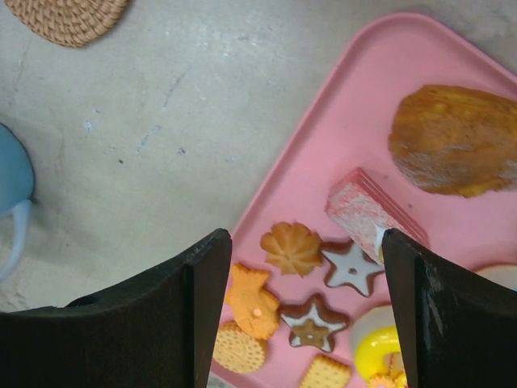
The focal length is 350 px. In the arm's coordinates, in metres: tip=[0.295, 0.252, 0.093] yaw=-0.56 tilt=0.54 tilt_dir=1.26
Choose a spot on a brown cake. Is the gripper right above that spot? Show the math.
Brown cake: at (476, 145)
Where the gripper would land: (327, 175)
Error right in the image ≈ 0.081 m
Error up in the image ≈ 0.029 m
Image right, in the arm's axes = (cos(yaw), sin(yaw)) = (cos(-0.56), sin(-0.56)) = (0.847, -0.531)
Image up, in the arm's axes = (-sin(yaw), cos(yaw)) = (0.531, 0.847)
Move = error right * image right + error up * image up = 0.081 * (0.847, -0.531) + 0.029 * (0.531, 0.847) = (0.084, -0.018) m
New position = tip + move = (0.295, 0.252) + (0.084, -0.018) = (0.379, 0.234) m
Distance to move = sqrt(0.084^2 + (-0.018)^2) = 0.086 m
Lined up (within 0.02 m)? 0.086 >= 0.02, so no
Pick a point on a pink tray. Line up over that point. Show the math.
Pink tray: at (405, 54)
Where the gripper would land: (327, 175)
Error right in the image ≈ 0.043 m
Error up in the image ≈ 0.073 m
Image right, in the arm's axes = (cos(yaw), sin(yaw)) = (cos(-0.56), sin(-0.56)) = (0.847, -0.531)
Image up, in the arm's axes = (-sin(yaw), cos(yaw)) = (0.531, 0.847)
Move = error right * image right + error up * image up = 0.043 * (0.847, -0.531) + 0.073 * (0.531, 0.847) = (0.075, 0.039) m
New position = tip + move = (0.295, 0.252) + (0.075, 0.039) = (0.370, 0.291) m
Distance to move = sqrt(0.075^2 + 0.039^2) = 0.085 m
Lined up already (within 0.02 m)? 0.085 >= 0.02, so no
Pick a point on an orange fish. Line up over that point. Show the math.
Orange fish: at (254, 303)
Where the gripper would land: (327, 175)
Error right in the image ≈ -0.050 m
Error up in the image ≈ -0.097 m
Image right, in the arm's axes = (cos(yaw), sin(yaw)) = (cos(-0.56), sin(-0.56)) = (0.847, -0.531)
Image up, in the arm's axes = (-sin(yaw), cos(yaw)) = (0.531, 0.847)
Move = error right * image right + error up * image up = -0.050 * (0.847, -0.531) + (-0.097) * (0.531, 0.847) = (-0.094, -0.056) m
New position = tip + move = (0.295, 0.252) + (-0.094, -0.056) = (0.201, 0.196) m
Distance to move = sqrt((-0.094)^2 + (-0.056)^2) = 0.109 m
Lined up already (within 0.02 m)? 0.109 >= 0.02, so no
